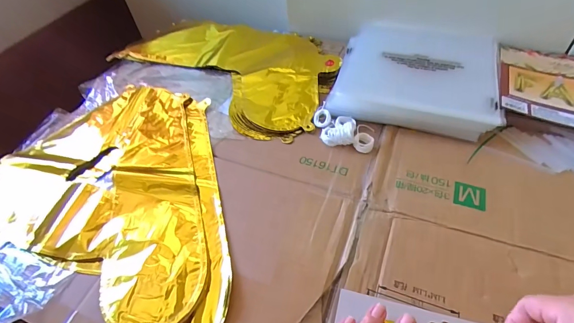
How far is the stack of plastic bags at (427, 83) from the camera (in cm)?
51.3
